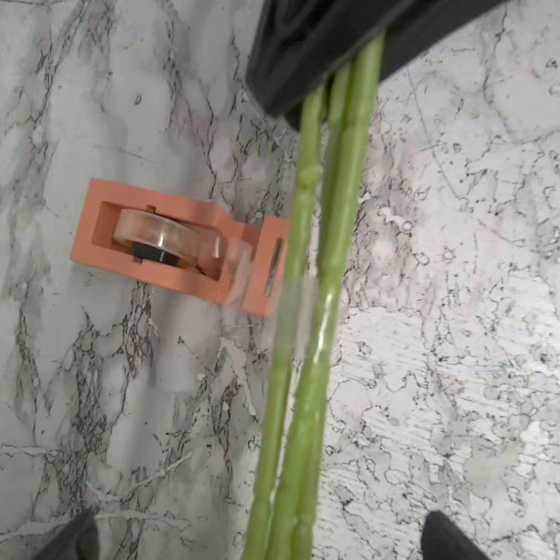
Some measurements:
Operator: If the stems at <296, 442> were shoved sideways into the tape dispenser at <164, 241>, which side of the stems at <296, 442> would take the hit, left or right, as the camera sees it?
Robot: Left
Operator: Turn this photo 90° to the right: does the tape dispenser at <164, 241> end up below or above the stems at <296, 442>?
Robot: Above
